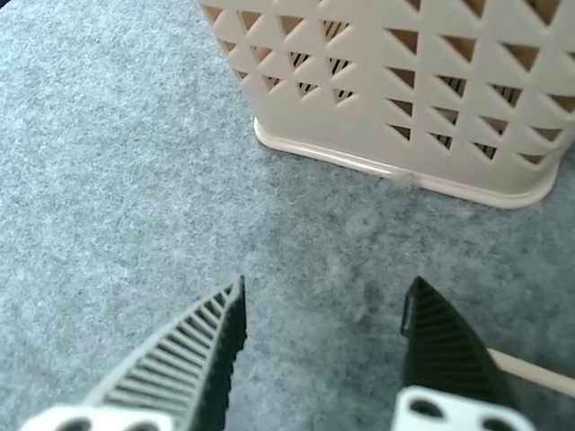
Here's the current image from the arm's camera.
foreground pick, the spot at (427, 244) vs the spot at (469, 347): the spot at (469, 347)
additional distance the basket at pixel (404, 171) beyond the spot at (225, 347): 8 centimeters
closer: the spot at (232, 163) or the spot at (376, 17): the spot at (376, 17)
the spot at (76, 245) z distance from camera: 22 centimeters
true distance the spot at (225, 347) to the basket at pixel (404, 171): 12 centimeters
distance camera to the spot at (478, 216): 17 centimeters
